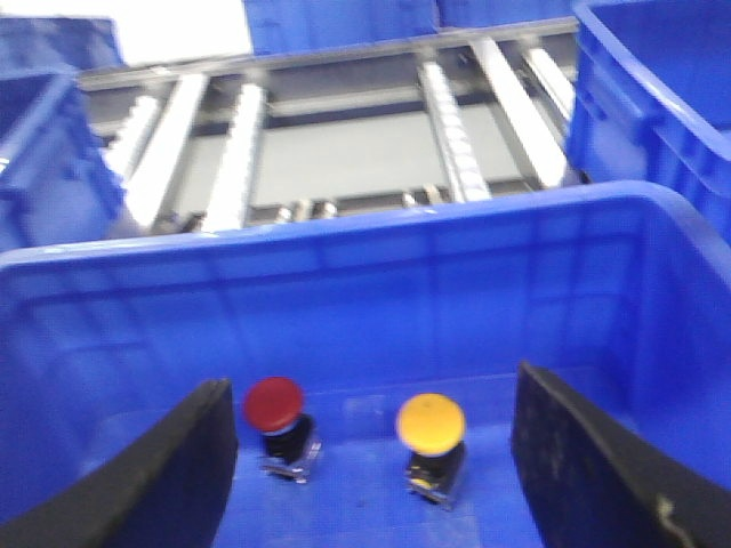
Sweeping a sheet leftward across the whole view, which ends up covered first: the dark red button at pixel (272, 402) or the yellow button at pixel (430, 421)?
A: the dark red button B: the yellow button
B
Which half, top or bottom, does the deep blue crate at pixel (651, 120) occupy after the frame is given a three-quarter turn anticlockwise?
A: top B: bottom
B
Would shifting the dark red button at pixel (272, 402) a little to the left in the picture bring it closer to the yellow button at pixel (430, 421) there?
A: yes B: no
B
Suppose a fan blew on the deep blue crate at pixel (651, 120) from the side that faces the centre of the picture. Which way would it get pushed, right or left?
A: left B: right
B
